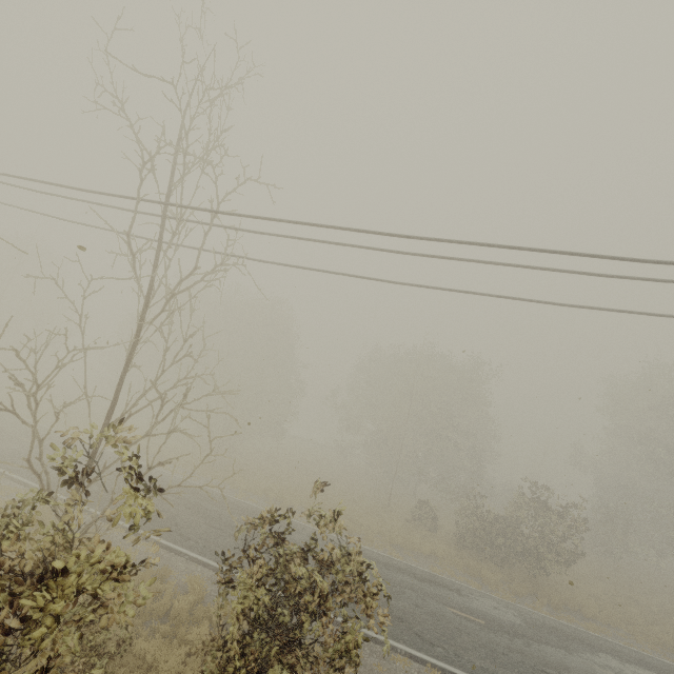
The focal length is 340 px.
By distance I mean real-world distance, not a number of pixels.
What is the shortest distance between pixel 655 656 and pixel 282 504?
1925 centimetres

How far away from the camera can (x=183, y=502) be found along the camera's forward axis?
17.3 meters

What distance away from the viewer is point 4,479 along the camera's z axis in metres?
15.1

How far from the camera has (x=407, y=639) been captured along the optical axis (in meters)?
11.4

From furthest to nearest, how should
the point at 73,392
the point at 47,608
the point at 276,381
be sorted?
the point at 73,392 → the point at 276,381 → the point at 47,608

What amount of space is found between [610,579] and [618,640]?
11.9 m

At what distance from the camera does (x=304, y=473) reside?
107ft

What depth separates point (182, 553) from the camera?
512 inches

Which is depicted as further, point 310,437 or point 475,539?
point 310,437

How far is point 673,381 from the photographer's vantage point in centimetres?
2784

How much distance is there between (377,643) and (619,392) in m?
33.7

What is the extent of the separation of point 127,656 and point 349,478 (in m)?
28.6

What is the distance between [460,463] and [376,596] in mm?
33134

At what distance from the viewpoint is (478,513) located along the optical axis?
21469 millimetres

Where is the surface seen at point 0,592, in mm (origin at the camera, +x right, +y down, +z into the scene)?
(-3448, 2617, 3453)

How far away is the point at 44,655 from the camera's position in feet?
10.6

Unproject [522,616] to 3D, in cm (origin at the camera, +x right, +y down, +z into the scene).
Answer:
(843, 1268, 1528)

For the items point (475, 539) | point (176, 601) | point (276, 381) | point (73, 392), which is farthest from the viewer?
point (73, 392)

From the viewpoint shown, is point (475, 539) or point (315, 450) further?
point (315, 450)

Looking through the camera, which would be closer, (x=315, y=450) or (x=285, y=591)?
(x=285, y=591)

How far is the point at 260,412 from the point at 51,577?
109ft
